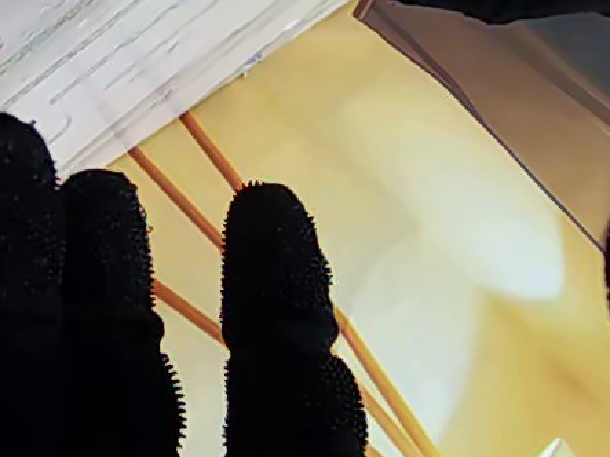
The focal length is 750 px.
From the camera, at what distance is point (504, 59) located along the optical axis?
849 millimetres

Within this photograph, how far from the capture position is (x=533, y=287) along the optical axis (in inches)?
28.40

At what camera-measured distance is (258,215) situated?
12.8 cm

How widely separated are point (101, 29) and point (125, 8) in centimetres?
1.4

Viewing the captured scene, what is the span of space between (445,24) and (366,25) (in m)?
0.095

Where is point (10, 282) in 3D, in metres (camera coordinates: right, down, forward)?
(-0.035, 0.007, 0.085)

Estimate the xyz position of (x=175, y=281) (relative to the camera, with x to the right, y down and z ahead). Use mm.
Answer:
(-102, 42, 586)

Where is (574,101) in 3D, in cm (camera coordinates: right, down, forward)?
(26.5, -13.2, 86.4)

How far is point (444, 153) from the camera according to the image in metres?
0.750

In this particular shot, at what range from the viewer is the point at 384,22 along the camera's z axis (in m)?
0.801

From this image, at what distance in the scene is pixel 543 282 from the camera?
0.728 meters

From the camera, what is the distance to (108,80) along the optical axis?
39.4 cm

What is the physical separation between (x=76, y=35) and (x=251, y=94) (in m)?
0.399

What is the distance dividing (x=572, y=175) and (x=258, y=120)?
0.322 m

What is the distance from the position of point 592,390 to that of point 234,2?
1.492 ft

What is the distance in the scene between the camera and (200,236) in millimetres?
613

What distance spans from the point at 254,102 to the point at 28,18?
0.444 metres

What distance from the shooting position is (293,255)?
12.6cm
